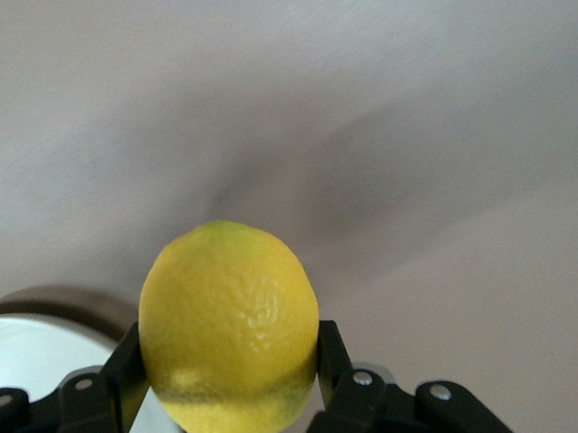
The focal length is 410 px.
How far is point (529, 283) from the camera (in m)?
0.225
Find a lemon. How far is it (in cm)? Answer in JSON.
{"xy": [230, 311], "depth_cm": 12.9}
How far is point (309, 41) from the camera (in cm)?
19.9
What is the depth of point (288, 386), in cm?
13.4
